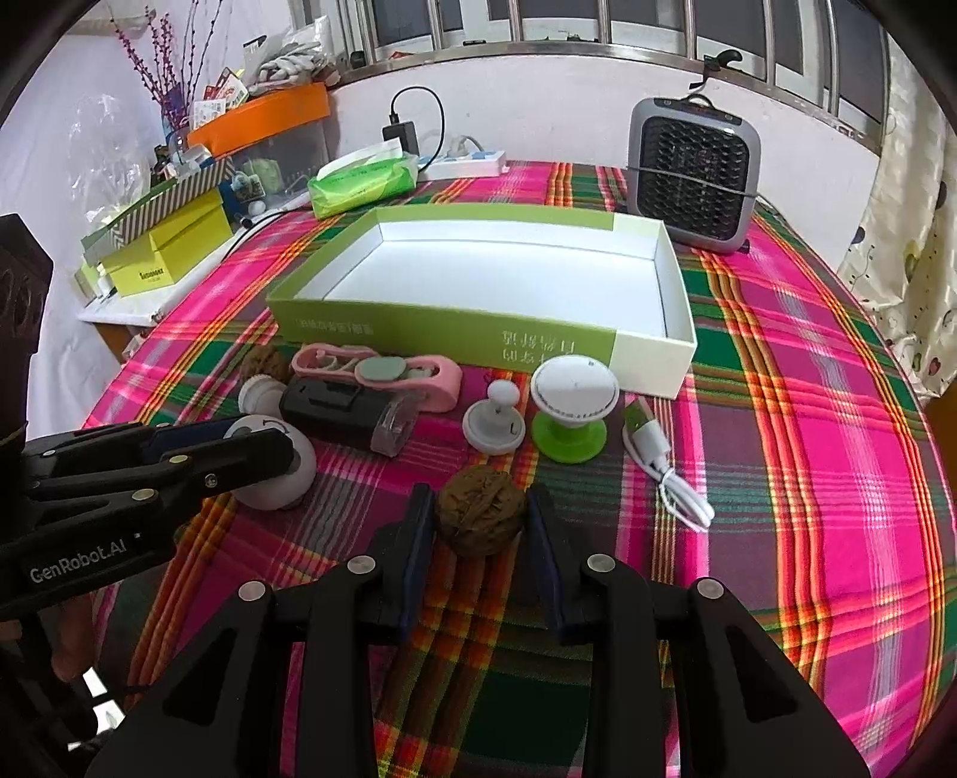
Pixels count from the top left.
Would a robot that believes the grey heater is further left than the white power strip in this view be mistaken?
A. yes
B. no
Answer: A
Moving the brown wrinkled walnut and the white power strip only sideways so that one eclipses the other as seen from the camera, which gets eclipsed, the white power strip or the brown wrinkled walnut?
A. the white power strip
B. the brown wrinkled walnut
Answer: A
Were the two exactly the same model, which would appear bigger in this gripper's view, the brown wrinkled walnut or the white power strip?
A. the brown wrinkled walnut
B. the white power strip
Answer: A
To blur out the grey heater for privacy, which half of the image can stay sharp, left or right?
A. left
B. right
Answer: A
